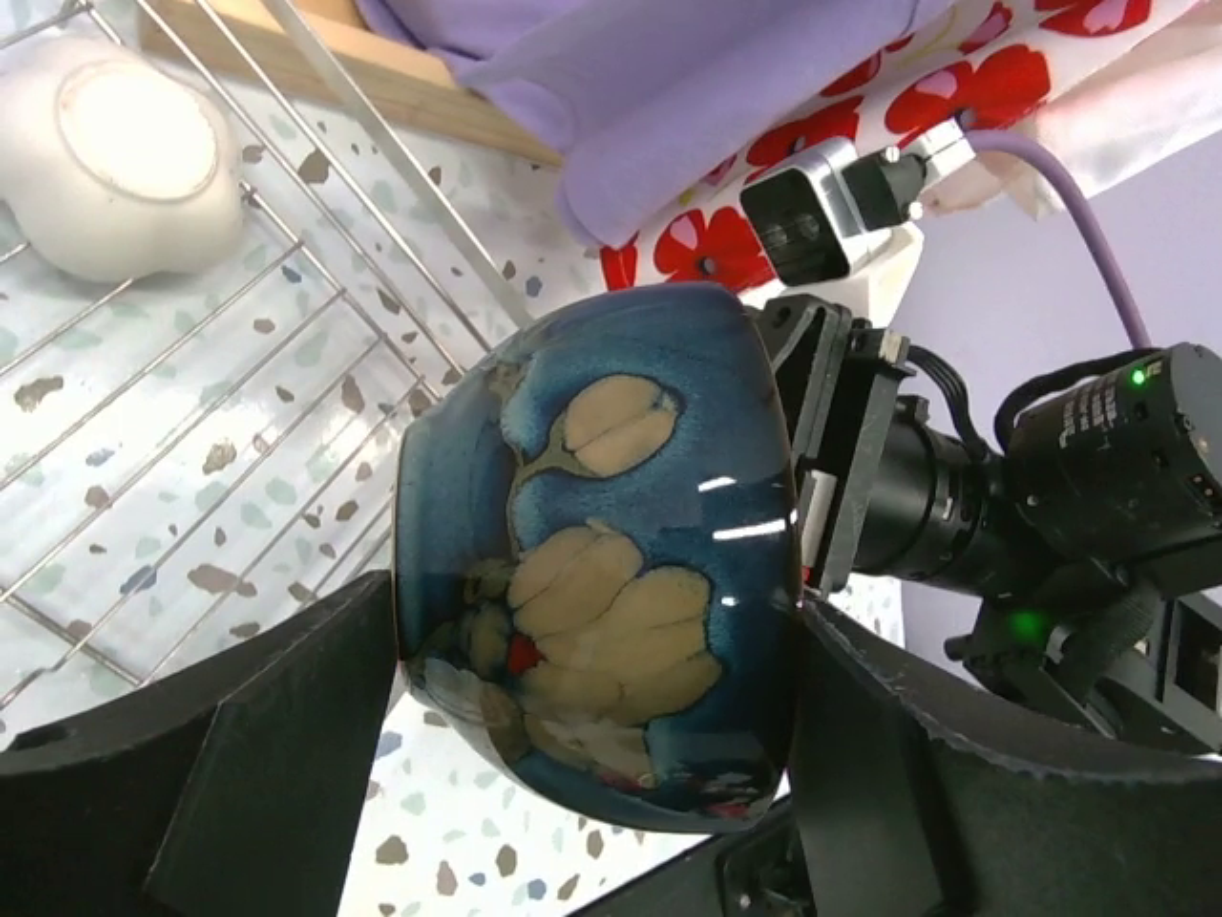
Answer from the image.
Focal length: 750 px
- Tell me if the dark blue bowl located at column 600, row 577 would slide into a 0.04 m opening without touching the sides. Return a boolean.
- False
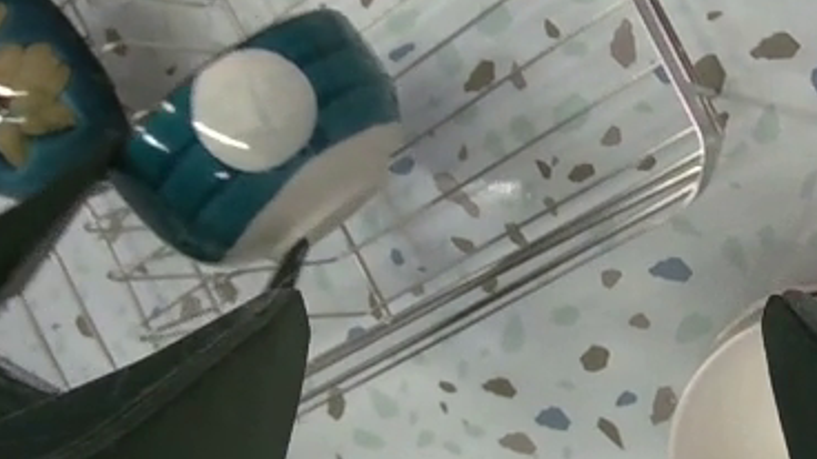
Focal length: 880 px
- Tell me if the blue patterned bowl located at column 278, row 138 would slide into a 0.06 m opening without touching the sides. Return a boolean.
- False
